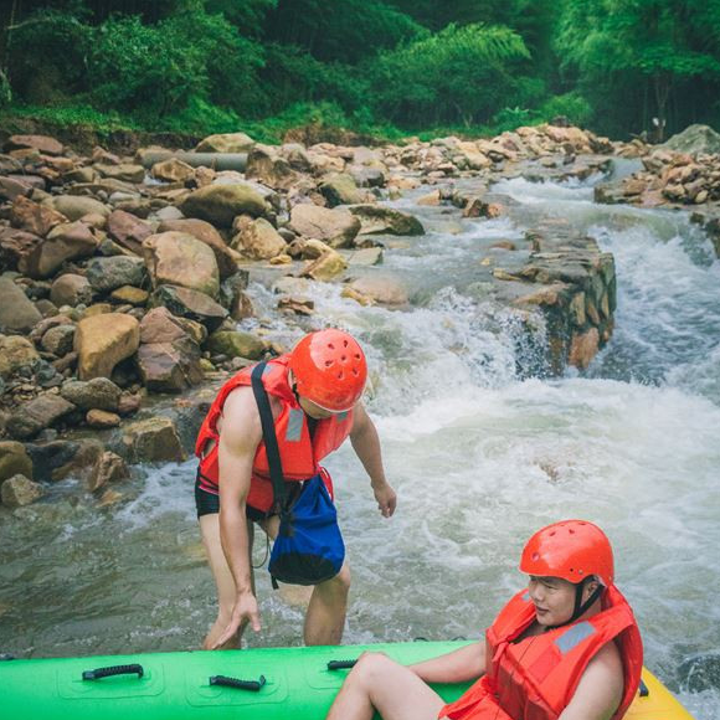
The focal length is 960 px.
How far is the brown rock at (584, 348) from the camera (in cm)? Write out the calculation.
Edges: (584, 331), (584, 369)
Physical size ≈ 32.5 cm
Apparent size = 369 - 331 = 38 px
Distance from the camera = focal length × physical size / apparent size = 960 × 32.5 / 38 = 821.1 cm
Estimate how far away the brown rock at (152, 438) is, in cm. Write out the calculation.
Edges: (124, 441), (181, 441)
Physical size ≈ 32.2 cm
Apparent size = 181 - 124 = 57 px
Distance from the camera = focal length × physical size / apparent size = 960 × 32.2 / 57 = 542.3 cm
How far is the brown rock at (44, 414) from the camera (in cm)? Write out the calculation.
Edges: (8, 433), (65, 398)
Physical size ≈ 37.4 cm
Apparent size = √((65 - 8)² + (433 - 398)²) = 67 px
Distance from the camera = focal length × physical size / apparent size = 960 × 37.4 / 67 = 535.9 cm
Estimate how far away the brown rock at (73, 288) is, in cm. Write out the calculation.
Edges: (49, 291), (91, 291)
Physical size ≈ 28.8 cm
Apparent size = 91 - 49 = 42 px
Distance from the camera = focal length × physical size / apparent size = 960 × 28.8 / 42 = 658.3 cm
